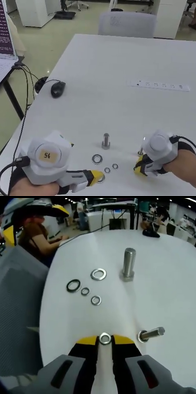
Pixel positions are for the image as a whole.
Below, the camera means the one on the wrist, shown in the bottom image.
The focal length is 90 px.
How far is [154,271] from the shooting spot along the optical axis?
17.7 cm

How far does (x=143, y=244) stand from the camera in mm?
255

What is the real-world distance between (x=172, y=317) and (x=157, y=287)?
73 millimetres

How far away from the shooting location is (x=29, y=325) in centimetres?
15.6

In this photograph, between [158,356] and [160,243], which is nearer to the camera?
[158,356]

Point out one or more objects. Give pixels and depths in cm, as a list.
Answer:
- small upright steel bolt (152, 334): 7.3 cm

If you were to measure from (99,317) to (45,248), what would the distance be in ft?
1.989

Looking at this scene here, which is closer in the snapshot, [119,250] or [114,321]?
[114,321]

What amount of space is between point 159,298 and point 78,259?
0.766ft

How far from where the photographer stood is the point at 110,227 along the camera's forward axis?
1709 mm

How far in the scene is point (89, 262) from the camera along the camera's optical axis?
0.728 feet

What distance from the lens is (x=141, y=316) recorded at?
0.425 ft

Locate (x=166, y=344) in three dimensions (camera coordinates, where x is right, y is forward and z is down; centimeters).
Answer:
(11.5, 9.4, 8.2)

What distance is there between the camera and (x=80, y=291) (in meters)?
0.175

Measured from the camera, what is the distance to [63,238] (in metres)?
0.601

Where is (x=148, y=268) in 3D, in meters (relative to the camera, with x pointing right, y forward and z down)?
(0.127, 0.184, -0.069)

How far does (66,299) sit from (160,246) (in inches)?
15.45

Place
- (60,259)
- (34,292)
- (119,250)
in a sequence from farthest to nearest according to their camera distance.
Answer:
1. (60,259)
2. (119,250)
3. (34,292)
